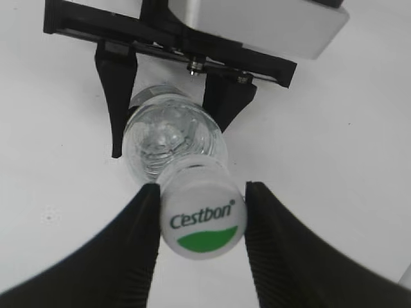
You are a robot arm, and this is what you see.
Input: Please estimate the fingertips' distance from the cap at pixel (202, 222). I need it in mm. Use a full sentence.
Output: The straight-line distance between the gripper tips and the cap at pixel (202, 222) is 16 millimeters.
